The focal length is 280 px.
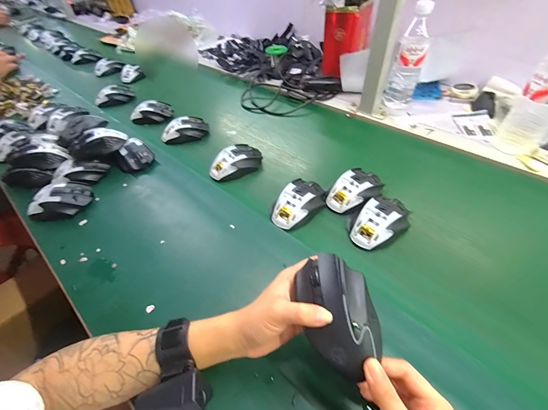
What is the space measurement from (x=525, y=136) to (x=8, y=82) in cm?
148.1

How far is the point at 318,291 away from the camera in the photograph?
0.280 meters

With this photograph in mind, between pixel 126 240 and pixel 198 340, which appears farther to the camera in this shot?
pixel 126 240

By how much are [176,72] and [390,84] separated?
2.641 feet

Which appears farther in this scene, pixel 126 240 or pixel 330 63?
pixel 330 63

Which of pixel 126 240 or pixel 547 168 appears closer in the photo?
pixel 126 240

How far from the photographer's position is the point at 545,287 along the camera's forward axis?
2.352 feet

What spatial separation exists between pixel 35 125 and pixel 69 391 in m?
0.742

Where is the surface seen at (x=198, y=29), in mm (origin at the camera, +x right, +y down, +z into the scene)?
(-336, -779, 1190)

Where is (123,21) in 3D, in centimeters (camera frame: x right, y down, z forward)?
(-82.0, -99.9, 144.3)

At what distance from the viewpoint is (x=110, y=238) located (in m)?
0.472

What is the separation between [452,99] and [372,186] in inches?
17.16

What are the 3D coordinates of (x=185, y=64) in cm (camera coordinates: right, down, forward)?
(-35.4, -55.7, 106.4)

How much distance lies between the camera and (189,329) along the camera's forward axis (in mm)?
297

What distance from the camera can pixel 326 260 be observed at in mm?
291

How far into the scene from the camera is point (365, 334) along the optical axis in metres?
0.257

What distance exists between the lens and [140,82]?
0.966m

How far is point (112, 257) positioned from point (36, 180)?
0.329m

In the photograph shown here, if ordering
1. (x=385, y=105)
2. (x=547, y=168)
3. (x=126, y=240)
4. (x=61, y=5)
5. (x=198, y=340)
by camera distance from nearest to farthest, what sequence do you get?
1. (x=198, y=340)
2. (x=126, y=240)
3. (x=547, y=168)
4. (x=385, y=105)
5. (x=61, y=5)

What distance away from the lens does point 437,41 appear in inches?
26.21

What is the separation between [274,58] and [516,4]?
0.596 metres

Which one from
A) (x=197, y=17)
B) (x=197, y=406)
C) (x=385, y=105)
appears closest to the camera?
(x=197, y=406)

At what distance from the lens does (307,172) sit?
59.0 cm
